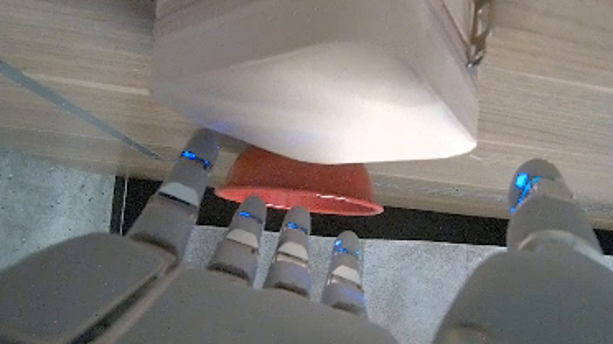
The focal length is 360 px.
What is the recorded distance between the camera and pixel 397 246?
0.727 metres

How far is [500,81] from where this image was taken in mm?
189

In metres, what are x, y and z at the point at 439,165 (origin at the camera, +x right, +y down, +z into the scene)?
(0.144, -0.006, 0.378)

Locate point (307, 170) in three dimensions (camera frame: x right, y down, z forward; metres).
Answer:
(0.003, 0.000, 0.298)

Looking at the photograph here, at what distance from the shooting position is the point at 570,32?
0.142m

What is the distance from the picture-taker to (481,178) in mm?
413

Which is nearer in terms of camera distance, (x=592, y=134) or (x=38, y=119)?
(x=592, y=134)

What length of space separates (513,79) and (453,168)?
8.25 inches

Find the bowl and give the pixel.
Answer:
(300, 193)

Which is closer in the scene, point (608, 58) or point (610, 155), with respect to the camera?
point (608, 58)

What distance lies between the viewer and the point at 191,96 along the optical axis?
13.0 centimetres

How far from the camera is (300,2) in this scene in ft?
0.312

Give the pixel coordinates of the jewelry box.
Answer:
(317, 35)

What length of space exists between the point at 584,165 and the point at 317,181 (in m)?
0.251

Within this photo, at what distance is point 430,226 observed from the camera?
744mm

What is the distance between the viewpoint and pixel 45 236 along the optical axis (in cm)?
70.3

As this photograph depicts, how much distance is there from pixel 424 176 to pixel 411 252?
32.7 cm

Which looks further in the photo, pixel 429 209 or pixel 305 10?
pixel 429 209

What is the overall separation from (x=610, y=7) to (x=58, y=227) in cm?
84.1
